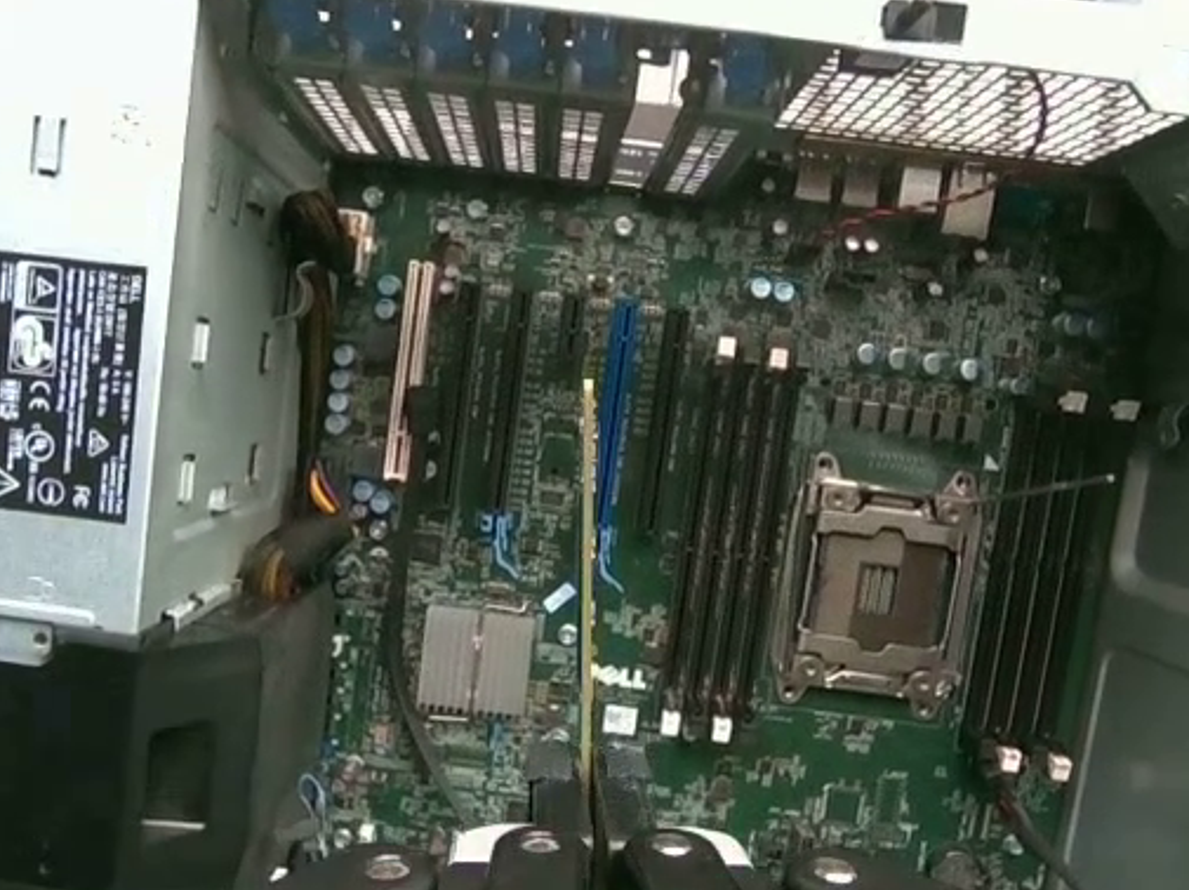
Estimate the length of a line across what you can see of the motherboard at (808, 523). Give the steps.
Real size ≈ 31.1 cm
Edges: (327, 479), (1103, 551)
Size in pixels = √((1103 - 327)² + (551 - 479)²) = 779 px
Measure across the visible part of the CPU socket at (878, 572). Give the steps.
Real size ≈ 8.2 cm
Edges: (863, 691), (890, 490)
Size in pixels = √((890 - 863)² + (691 - 490)²) = 203 px
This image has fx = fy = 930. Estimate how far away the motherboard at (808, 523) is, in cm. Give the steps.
Distance = focal length × real size / size in pixels = 930 × 31.1 / 779 = 37.1 cm
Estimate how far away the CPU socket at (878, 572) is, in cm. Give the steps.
Distance = focal length × real size / size in pixels = 930 × 8.2 / 203 = 37.6 cm
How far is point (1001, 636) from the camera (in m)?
0.373
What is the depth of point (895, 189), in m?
0.340
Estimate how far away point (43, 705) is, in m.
0.235
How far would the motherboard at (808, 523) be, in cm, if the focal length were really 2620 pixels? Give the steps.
Distance = focal length × real size / size in pixels = 2620 × 31.1 / 779 = 104.6 cm
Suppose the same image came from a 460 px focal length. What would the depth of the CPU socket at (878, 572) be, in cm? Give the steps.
Distance = focal length × real size / size in pixels = 460 × 8.2 / 203 = 18.6 cm
